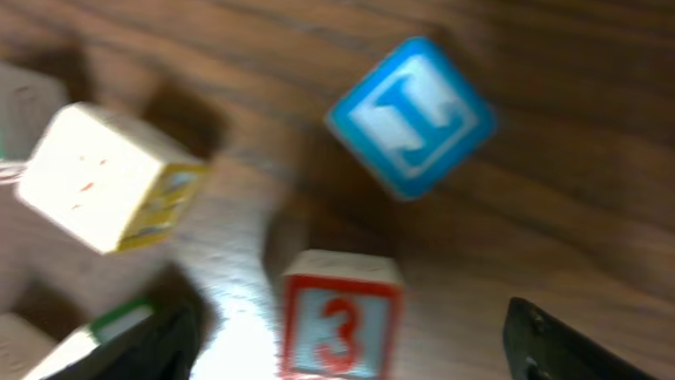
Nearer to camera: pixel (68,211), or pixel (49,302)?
pixel (68,211)

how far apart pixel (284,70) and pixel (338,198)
4.5 cm

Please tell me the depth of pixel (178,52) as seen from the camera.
12.7 cm

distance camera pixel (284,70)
12.5 cm

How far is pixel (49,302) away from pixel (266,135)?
9.7 cm

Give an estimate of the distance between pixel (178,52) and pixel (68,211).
6.1 cm

